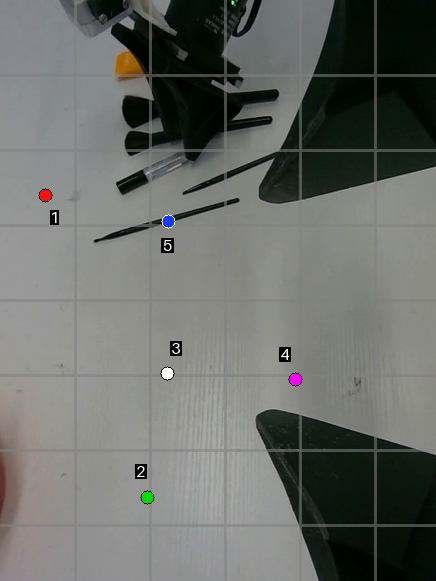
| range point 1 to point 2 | 337 mm |
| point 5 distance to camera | 379 mm |
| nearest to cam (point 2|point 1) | point 2 |
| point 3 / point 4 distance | 116 mm |
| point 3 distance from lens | 326 mm |
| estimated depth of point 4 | 314 mm |
